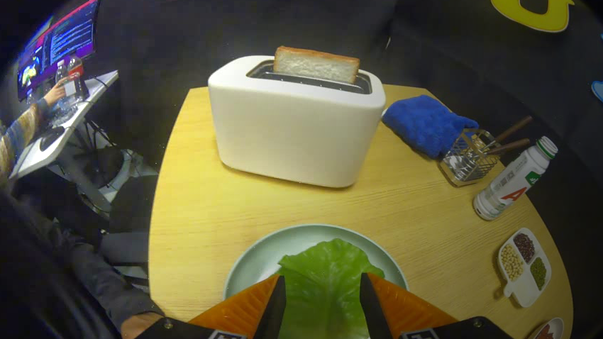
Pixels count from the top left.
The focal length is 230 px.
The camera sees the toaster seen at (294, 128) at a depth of 25.9 centimetres.
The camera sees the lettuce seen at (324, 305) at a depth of 18.2 centimetres.
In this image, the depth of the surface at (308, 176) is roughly 31.9 centimetres.
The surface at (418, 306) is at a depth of 8.3 centimetres.
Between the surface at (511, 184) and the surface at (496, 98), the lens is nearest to the surface at (511, 184).
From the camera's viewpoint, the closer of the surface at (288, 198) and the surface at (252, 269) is the surface at (252, 269).
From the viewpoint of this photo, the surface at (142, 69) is 70.7 centimetres away.
